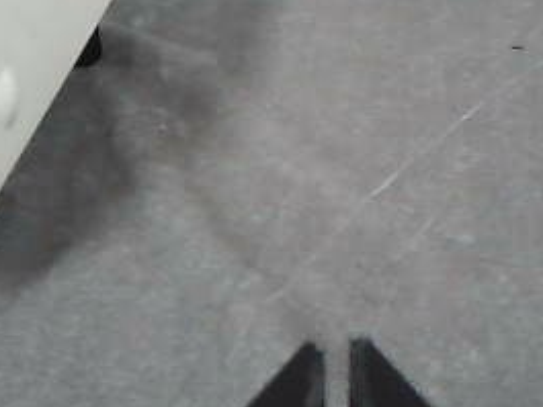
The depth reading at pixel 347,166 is 35.7 centimetres.
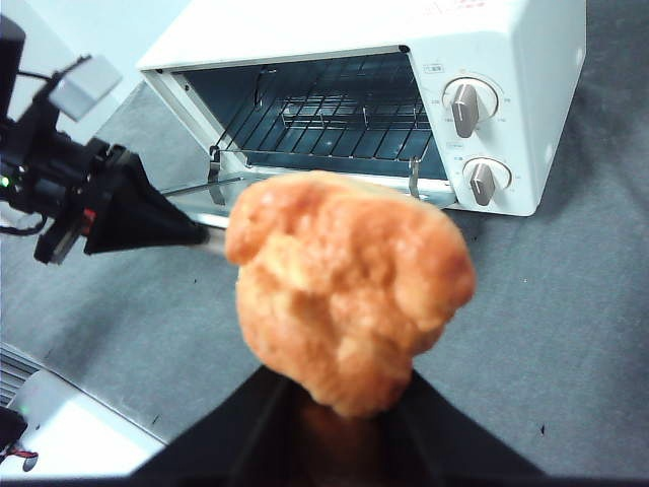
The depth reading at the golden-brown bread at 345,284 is 8.1 centimetres.
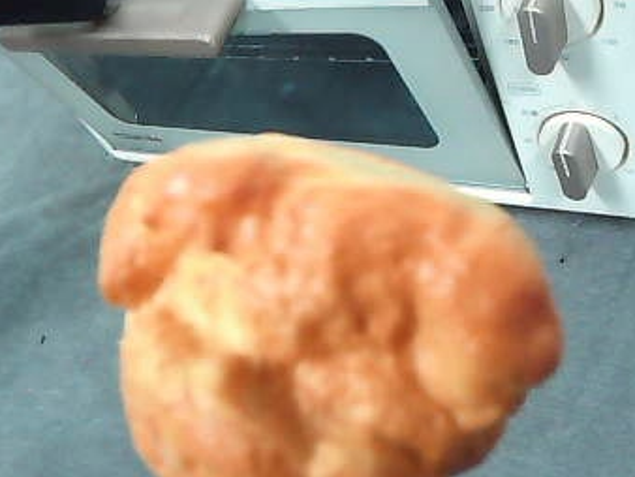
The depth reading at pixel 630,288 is 40.2 centimetres.
